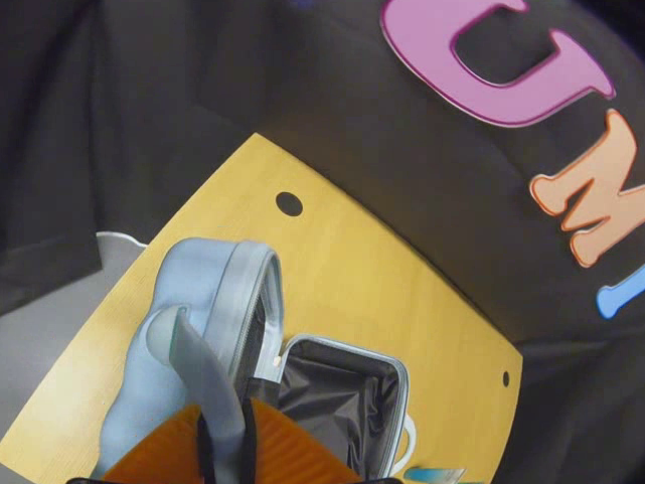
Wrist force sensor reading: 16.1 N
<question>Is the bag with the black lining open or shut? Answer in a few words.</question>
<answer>It is open.</answer>
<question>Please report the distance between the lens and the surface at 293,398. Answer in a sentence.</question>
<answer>The camera's distance to the surface at 293,398 comes out to 0.383 metres.</answer>
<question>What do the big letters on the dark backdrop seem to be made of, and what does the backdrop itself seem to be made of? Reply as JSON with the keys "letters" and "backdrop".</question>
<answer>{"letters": "foam or card", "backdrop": "black fabric"}</answer>
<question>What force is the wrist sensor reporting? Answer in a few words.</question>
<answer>16.1 N</answer>
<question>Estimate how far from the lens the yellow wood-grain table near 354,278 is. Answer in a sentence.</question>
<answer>The camera is separated from the yellow wood-grain table near 354,278 by 0.578 metres.</answer>
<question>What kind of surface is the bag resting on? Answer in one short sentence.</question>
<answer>It is resting on a yellowish wood-grain tabletop.</answer>
